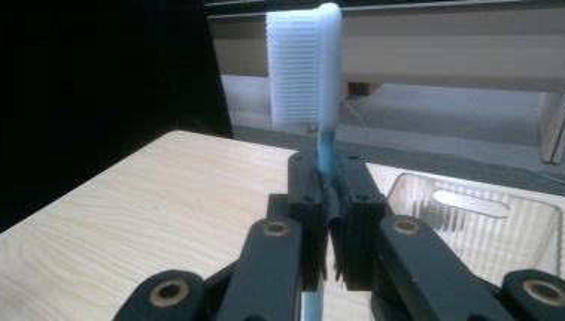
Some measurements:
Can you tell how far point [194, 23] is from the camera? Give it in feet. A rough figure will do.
4 ft

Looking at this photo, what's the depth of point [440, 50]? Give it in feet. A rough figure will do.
5 ft

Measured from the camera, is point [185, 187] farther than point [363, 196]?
Yes

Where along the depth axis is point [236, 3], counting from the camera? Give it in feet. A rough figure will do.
4 ft

